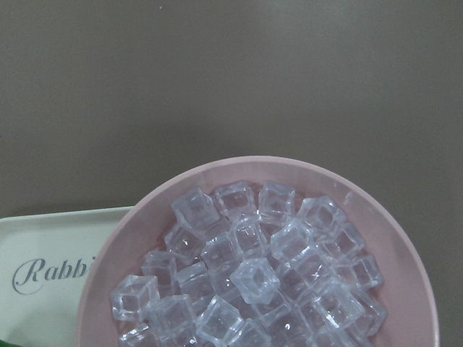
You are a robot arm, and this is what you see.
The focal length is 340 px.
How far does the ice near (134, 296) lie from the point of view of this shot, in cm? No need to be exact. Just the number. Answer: 21
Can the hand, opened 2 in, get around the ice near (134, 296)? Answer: Yep
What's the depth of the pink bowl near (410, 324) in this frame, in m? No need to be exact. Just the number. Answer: 0.20
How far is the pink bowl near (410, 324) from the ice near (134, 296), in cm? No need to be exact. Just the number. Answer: 17
